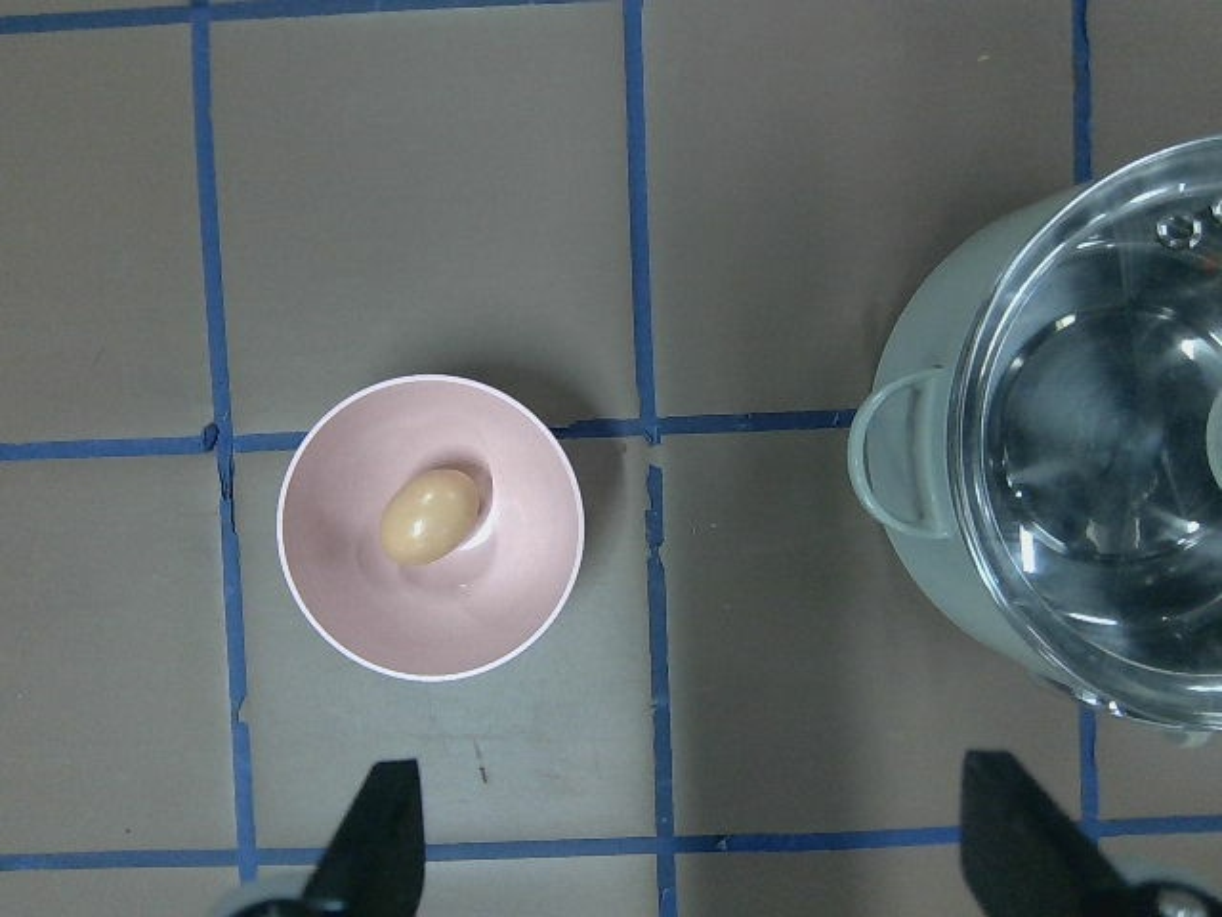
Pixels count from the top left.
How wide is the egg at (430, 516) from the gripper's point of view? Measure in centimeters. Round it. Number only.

6

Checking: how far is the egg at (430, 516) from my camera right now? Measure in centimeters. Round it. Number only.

45

